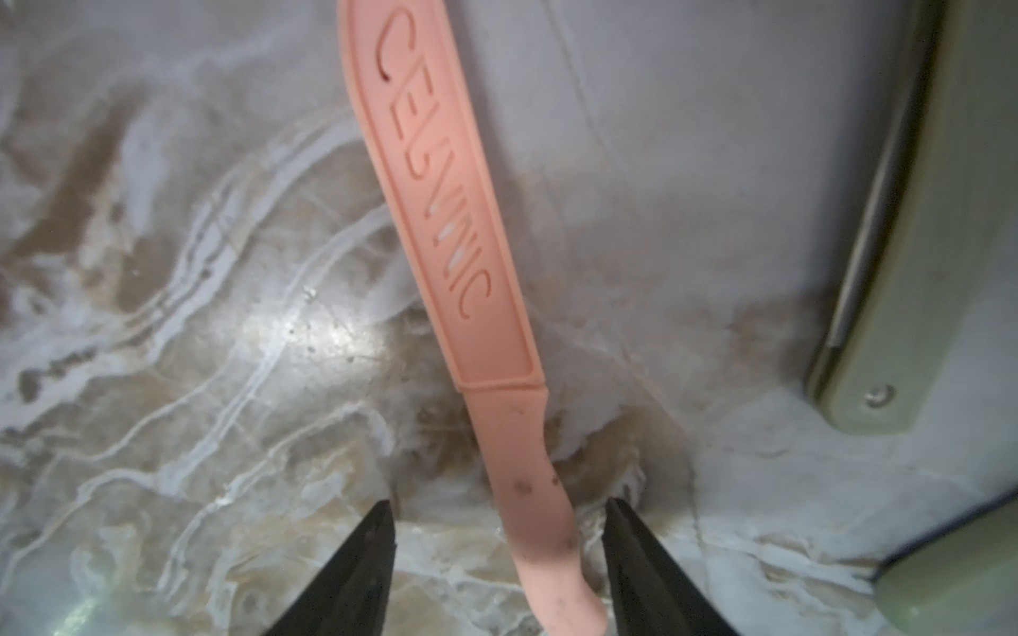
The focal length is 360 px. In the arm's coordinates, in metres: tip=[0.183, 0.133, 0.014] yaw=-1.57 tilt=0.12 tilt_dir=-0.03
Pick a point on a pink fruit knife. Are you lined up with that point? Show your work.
Pink fruit knife: at (401, 60)
Where the gripper would land: (504, 520)
Error right in the image ~ -0.018 m
Error up in the image ~ 0.097 m
Image right, in the arm's axes = (cos(yaw), sin(yaw)) = (cos(-1.57), sin(-1.57)) = (0.001, -1.000)
Image up, in the arm's axes = (-sin(yaw), cos(yaw)) = (1.000, 0.001)
Move = error right * image right + error up * image up = -0.018 * (0.001, -1.000) + 0.097 * (1.000, 0.001) = (0.097, 0.018) m
New position = tip + move = (0.183, 0.133) + (0.097, 0.018) = (0.280, 0.151) m
Length of the move = sqrt(0.097**2 + 0.018**2) = 0.099 m
Lined up (within 0.02 m)? 0.099 >= 0.02, so no
